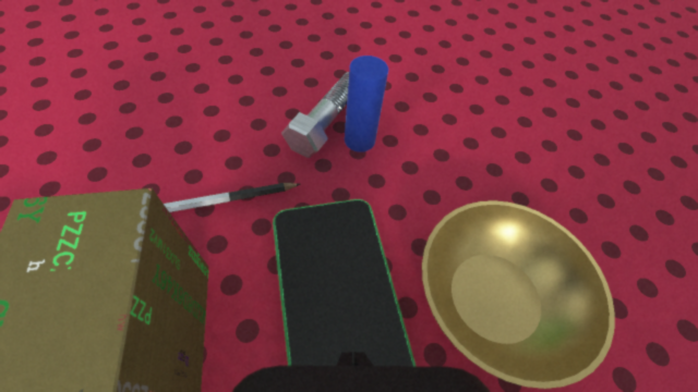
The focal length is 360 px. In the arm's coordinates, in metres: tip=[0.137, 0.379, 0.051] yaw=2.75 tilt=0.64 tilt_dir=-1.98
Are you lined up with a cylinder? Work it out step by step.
Cylinder: at (365, 101)
Spot straight below the gripper: (346, 375)
Offset right in the image ≈ 0.011 m
Offset up in the image ≈ 0.175 m
Image right, in the arm's axes = (cos(yaw), sin(yaw)) = (cos(2.75), sin(2.75)) = (-0.924, 0.382)
Image up, in the arm's axes = (-sin(yaw), cos(yaw)) = (-0.382, -0.924)
Move = offset right × image right + offset up × image up = 0.011 × (-0.924, 0.382) + 0.175 × (-0.382, -0.924) = (-0.077, -0.157) m
New position = tip + move = (0.137, 0.379) + (-0.077, -0.157) = (0.060, 0.222) m
Distance to move = √((-0.077)² + (-0.157)²) = 0.175 m
Lined up (within 0.02 m)? 0.175 ≥ 0.02, so no
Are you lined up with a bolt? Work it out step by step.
Bolt: at (314, 126)
Spot straight below the gripper: (346, 375)
Offset right in the image ≈ -0.027 m
Offset up in the image ≈ 0.175 m
Image right, in the arm's axes = (cos(yaw), sin(yaw)) = (cos(2.75), sin(2.75)) = (-0.924, 0.382)
Image up, in the arm's axes = (-sin(yaw), cos(yaw)) = (-0.382, -0.924)
Move = offset right × image right + offset up × image up = -0.027 × (-0.924, 0.382) + 0.175 × (-0.382, -0.924) = (-0.042, -0.172) m
New position = tip + move = (0.137, 0.379) + (-0.042, -0.172) = (0.095, 0.207) m
Distance to move = √((-0.042)² + (-0.172)²) = 0.177 m
Lined up (within 0.02 m)? 0.177 ≥ 0.02, so no
